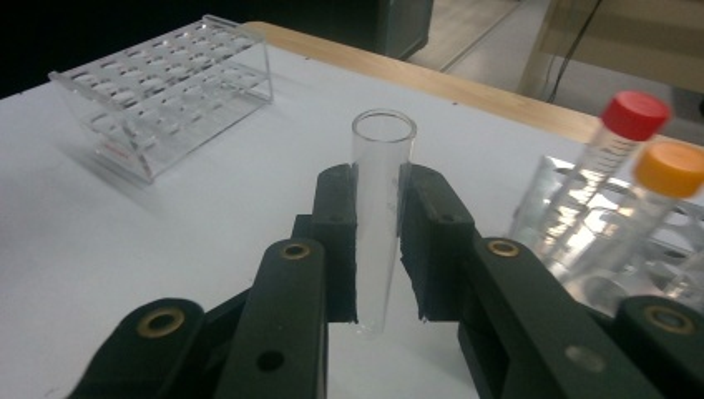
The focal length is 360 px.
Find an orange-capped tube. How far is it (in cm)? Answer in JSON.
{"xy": [663, 178], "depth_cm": 12.5}
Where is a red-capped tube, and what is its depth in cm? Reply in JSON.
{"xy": [621, 142], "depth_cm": 14.5}
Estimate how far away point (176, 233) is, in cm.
25.8
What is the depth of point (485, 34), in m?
2.327
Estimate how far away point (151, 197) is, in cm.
28.3
